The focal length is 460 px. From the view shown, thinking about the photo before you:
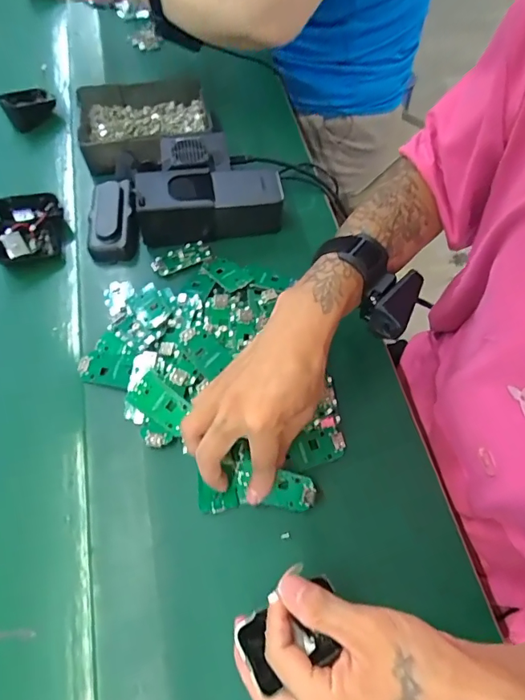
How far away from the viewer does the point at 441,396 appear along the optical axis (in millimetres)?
431

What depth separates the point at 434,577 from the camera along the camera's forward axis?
392 mm

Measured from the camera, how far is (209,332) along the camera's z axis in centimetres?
43.6

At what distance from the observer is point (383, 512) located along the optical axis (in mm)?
412

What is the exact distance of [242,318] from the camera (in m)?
0.446

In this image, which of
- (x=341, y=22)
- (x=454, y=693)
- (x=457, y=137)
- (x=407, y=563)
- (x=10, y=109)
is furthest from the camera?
(x=341, y=22)

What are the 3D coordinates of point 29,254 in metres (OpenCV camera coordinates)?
(-0.257, -0.105, 0.509)

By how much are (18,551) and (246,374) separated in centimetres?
61.1

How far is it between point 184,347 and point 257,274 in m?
0.120

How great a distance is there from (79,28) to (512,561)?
0.921 m

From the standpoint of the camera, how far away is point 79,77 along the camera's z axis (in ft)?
2.590

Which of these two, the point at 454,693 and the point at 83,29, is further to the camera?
the point at 83,29

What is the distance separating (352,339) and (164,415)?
0.700ft

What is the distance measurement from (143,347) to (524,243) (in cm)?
31.7

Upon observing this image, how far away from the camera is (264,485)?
36.4 cm

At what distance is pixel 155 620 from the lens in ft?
1.177

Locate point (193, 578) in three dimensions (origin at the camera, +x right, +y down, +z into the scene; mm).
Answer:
(-56, 188, 379)

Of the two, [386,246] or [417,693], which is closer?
[417,693]

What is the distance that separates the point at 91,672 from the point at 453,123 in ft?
1.645

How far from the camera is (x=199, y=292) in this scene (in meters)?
0.478

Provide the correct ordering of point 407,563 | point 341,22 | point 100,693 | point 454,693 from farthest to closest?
point 341,22 → point 407,563 → point 100,693 → point 454,693

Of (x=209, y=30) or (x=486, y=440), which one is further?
(x=209, y=30)

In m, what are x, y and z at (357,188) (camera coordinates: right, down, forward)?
(0.181, -0.308, 0.879)
